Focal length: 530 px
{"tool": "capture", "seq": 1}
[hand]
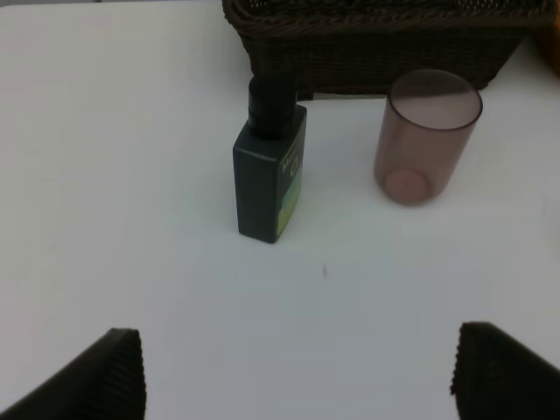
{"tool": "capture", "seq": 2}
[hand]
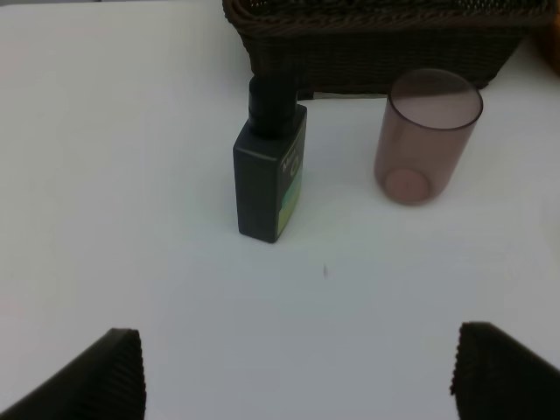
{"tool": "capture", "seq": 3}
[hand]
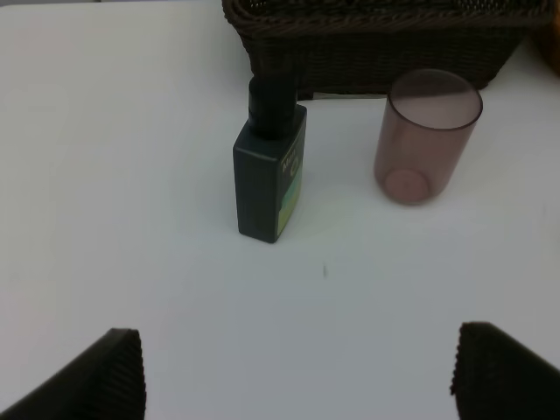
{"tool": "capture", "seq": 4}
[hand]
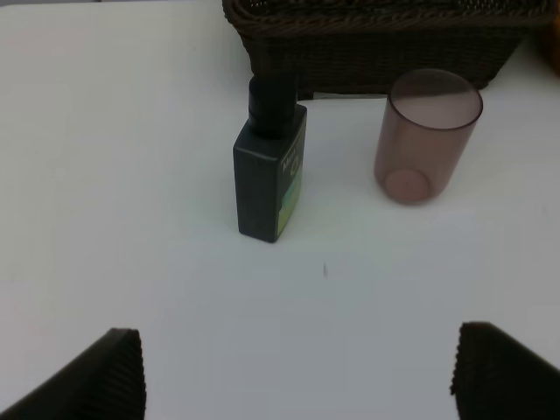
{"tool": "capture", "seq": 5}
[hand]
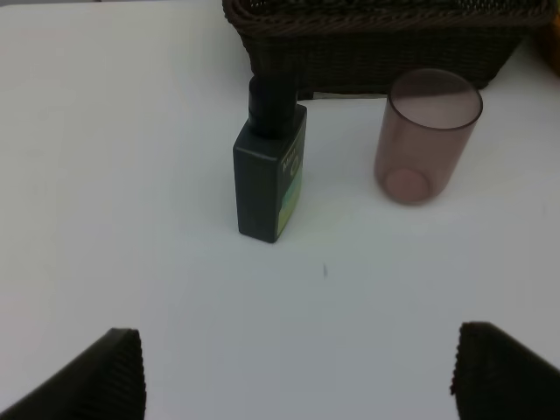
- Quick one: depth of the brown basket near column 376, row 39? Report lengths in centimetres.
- The distance from the camera to the brown basket near column 376, row 39 is 46.4 cm.
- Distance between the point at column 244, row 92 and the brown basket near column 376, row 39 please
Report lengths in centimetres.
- In the real scene, the point at column 244, row 92 and the brown basket near column 376, row 39 are separated by 14.4 cm, point to point.
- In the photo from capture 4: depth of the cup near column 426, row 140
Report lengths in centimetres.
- The distance from the camera to the cup near column 426, row 140 is 38.0 cm.
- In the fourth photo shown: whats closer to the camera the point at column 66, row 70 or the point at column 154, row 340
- Comparing the point at column 66, row 70 with the point at column 154, row 340, the nearer to the camera is the point at column 154, row 340.
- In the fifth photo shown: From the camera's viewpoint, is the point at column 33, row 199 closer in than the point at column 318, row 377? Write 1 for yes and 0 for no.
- 0
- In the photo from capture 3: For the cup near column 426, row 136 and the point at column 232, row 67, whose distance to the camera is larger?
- Checking the cup near column 426, row 136 against the point at column 232, row 67, the farther from the camera turns out to be the point at column 232, row 67.
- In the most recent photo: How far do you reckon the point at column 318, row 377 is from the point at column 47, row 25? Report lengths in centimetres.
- Taking depth into account, the point at column 318, row 377 and the point at column 47, row 25 are 49.2 cm apart.
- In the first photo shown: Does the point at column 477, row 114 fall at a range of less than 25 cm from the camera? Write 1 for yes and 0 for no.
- 0
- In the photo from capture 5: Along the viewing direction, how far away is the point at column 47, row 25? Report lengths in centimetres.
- The point at column 47, row 25 sits 59.8 cm from the camera.
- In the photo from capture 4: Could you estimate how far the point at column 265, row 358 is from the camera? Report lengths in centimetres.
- The image puts the point at column 265, row 358 at a depth of 36.4 cm.
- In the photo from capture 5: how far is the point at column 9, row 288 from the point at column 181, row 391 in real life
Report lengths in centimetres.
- The straight-line distance between the point at column 181, row 391 and the point at column 9, row 288 is 15.4 cm.
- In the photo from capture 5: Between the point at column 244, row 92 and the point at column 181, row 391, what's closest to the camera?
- Of the point at column 244, row 92 and the point at column 181, row 391, the shallower in depth is the point at column 181, row 391.
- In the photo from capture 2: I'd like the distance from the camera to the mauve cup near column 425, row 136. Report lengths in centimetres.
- The camera is separated from the mauve cup near column 425, row 136 by 37.8 cm.
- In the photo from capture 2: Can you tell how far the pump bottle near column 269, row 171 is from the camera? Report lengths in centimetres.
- The image puts the pump bottle near column 269, row 171 at a depth of 34.7 cm.
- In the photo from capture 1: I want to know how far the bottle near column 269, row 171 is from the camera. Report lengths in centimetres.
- Seen from the camera, the bottle near column 269, row 171 lies at a depth of 34.7 cm.
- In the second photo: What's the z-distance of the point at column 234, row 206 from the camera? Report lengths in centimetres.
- The distance from the camera to the point at column 234, row 206 is 44.6 cm.
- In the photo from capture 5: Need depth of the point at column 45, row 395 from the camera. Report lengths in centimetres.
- Measured from the camera, the point at column 45, row 395 is 9.0 cm away.
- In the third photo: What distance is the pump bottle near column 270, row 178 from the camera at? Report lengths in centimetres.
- Seen from the camera, the pump bottle near column 270, row 178 lies at a depth of 35.4 cm.
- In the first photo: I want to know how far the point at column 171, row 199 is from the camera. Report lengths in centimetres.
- The image puts the point at column 171, row 199 at a depth of 44.9 cm.
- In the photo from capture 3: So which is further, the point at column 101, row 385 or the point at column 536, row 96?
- As for the point at column 101, row 385 and the point at column 536, row 96, the farther away is the point at column 536, row 96.
